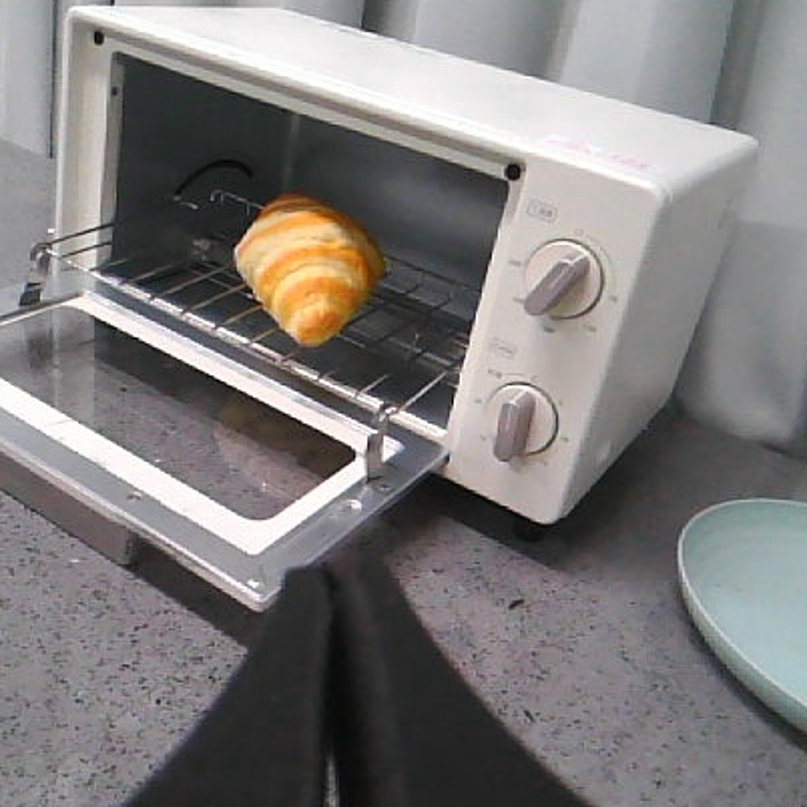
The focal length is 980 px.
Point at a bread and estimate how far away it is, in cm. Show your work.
Pixel: (310, 263)
Endpoints: (264, 307), (352, 219)
Size in pixels = √((352 − 264)² + (307 − 219)²) = 124 px
True size ≈ 7.3 cm
Distance = focal length × true size / size in pixels = 980 × 7.3 / 124 = 57.7 cm
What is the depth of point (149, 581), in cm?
44.4
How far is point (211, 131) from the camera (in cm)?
67.7
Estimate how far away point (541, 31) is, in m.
0.736
